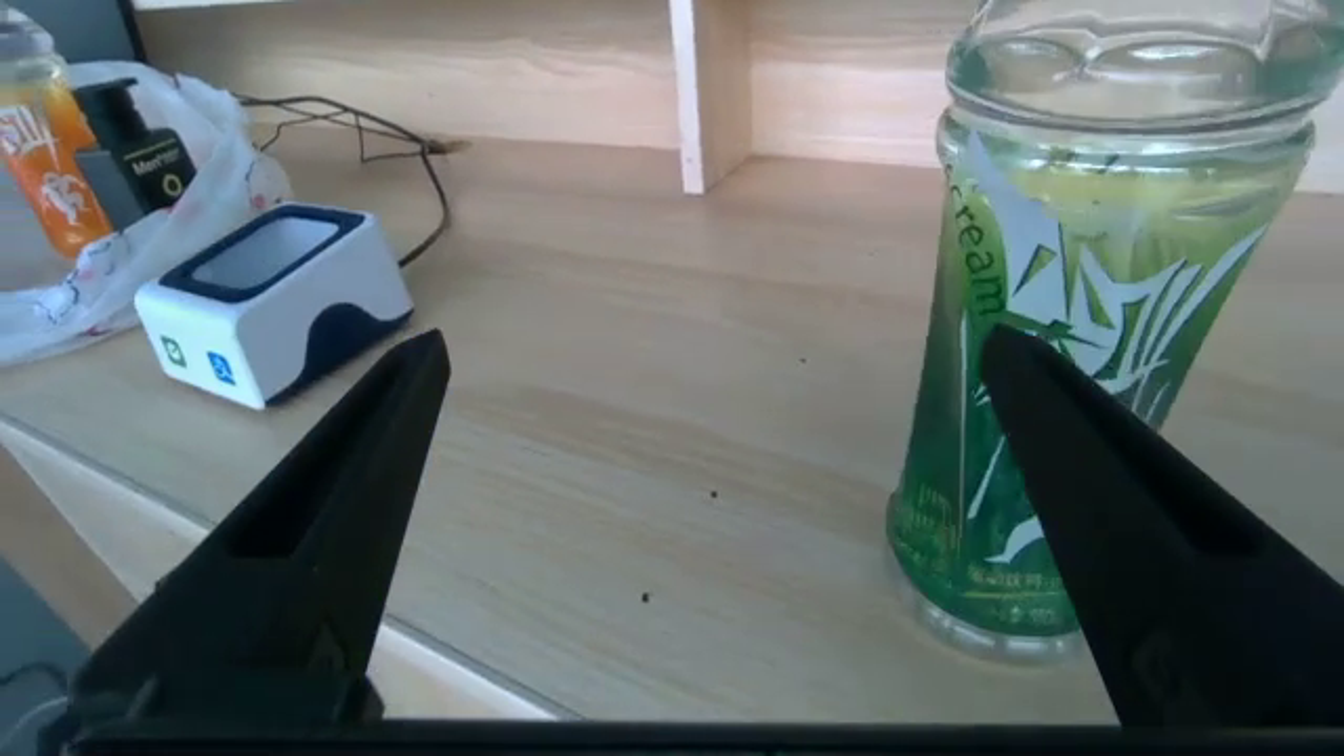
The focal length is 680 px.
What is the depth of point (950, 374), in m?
0.173
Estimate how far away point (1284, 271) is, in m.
0.377
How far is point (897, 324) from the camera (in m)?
0.379
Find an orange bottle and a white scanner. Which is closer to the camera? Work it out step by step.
Orange bottle: pixel (45, 129), depth ≈ 49.7 cm
White scanner: pixel (263, 313), depth ≈ 34.6 cm
Depths: 34.6 < 49.7
Closer to the camera: white scanner
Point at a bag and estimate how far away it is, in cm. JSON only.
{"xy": [64, 316], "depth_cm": 43.4}
